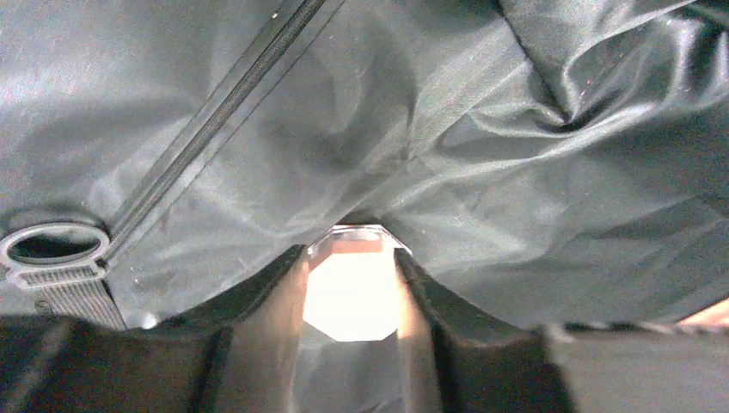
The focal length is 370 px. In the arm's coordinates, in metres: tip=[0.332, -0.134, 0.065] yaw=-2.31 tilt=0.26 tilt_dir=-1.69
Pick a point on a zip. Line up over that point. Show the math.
Zip: pixel (266, 56)
Going straight down, the gripper lands at: (335, 195)
Error right in the image ≈ -0.022 m
Error up in the image ≈ 0.064 m
Image right, in the arm's axes = (cos(yaw), sin(yaw)) = (cos(-2.31), sin(-2.31)) = (-0.674, -0.739)
Image up, in the arm's axes = (-sin(yaw), cos(yaw)) = (0.739, -0.674)
Move = error right * image right + error up * image up = -0.022 * (-0.674, -0.739) + 0.064 * (0.739, -0.674) = (0.062, -0.027) m
New position = tip + move = (0.332, -0.134) + (0.062, -0.027) = (0.394, -0.161) m
Length of the move = sqrt(0.062^2 + (-0.027)^2) = 0.068 m
Lined up to begin with (within 0.02 m)? 0.068 >= 0.02, so no
